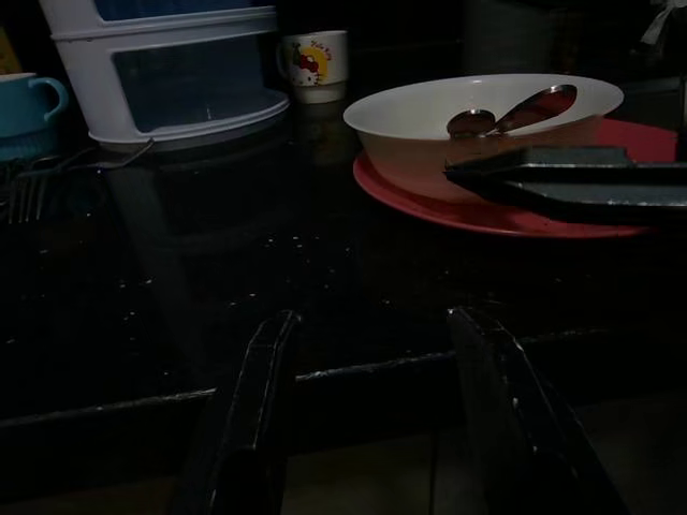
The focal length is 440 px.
1. Estimate the extra distance from the camera to pixel (122, 155) compared with the bowl at (472, 123). (in cm) Write numbers in words.
Twenty-five centimetres
2. From the camera's point of view, how much farther is pixel (18, 204) than pixel (359, 223)? (in cm) Write numbers in words.
Seven centimetres
3. Is pixel (259, 165) nearer to the camera than pixel (511, 61), or the other way round?
Pixel (259, 165)
4. Measure the straight-line distance from the bowl at (472, 123) to pixel (122, 155). (in cm) Write numbers in words.
Thirty-eight centimetres
5. Need depth of pixel (322, 67) from the camera. (in cm) Write numbers in words.
Fifty-five centimetres
6. Looking at this photo, what's the depth of pixel (289, 76)? (in cm) Write numbers in words.
Fifty-eight centimetres
